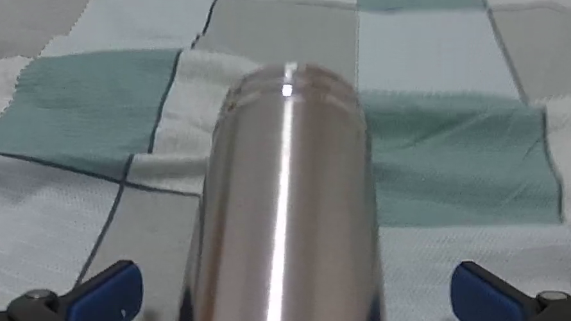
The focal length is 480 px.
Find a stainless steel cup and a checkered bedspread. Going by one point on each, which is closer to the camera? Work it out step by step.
Stainless steel cup: at (292, 228), depth ≈ 10.7 cm
Checkered bedspread: at (426, 49), depth ≈ 28.4 cm
Comparison: 10.7 < 28.4
Answer: stainless steel cup
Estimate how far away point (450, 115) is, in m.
0.233
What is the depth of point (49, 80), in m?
0.243
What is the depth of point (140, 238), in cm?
18.2
